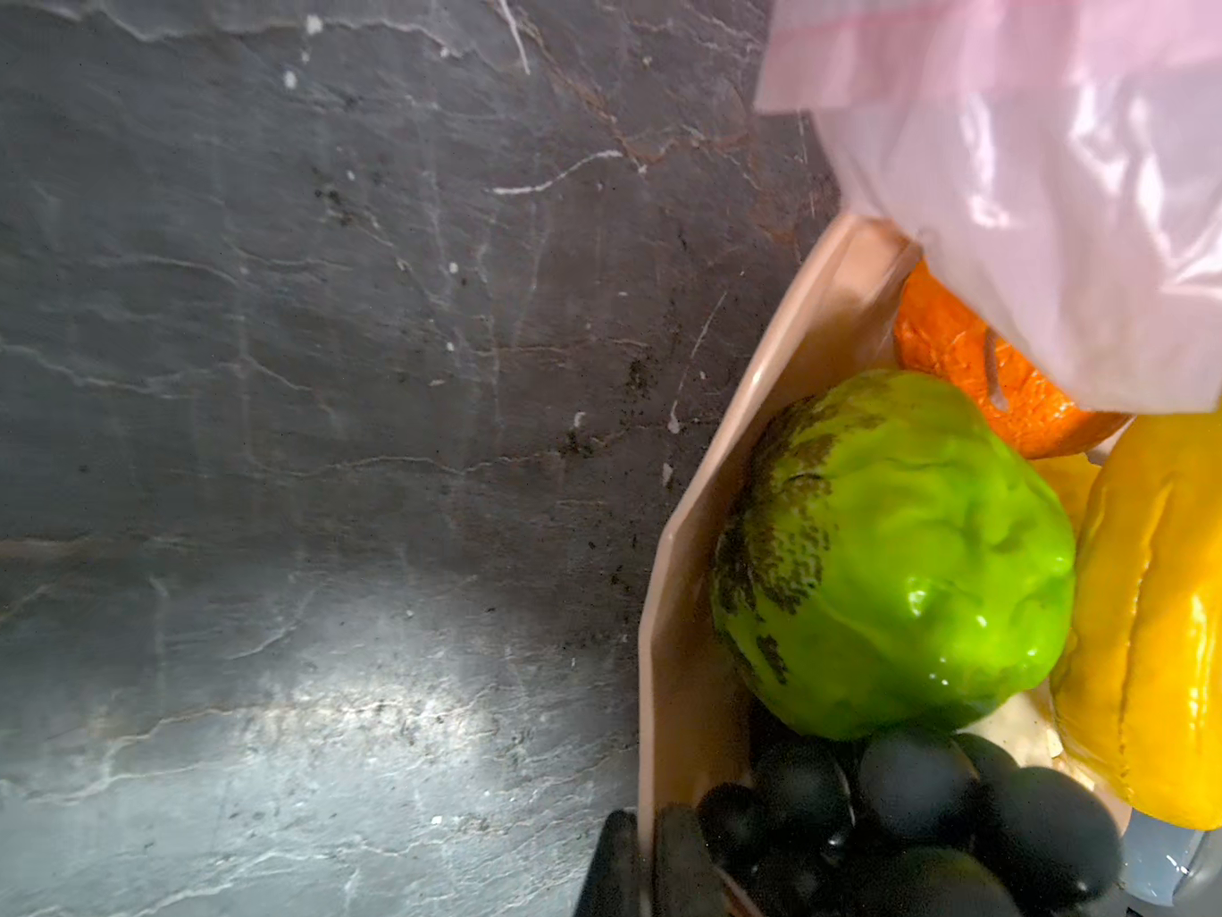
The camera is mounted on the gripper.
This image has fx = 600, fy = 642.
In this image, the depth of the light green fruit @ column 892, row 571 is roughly 0.097 metres.
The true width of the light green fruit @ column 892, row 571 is 0.061 metres.
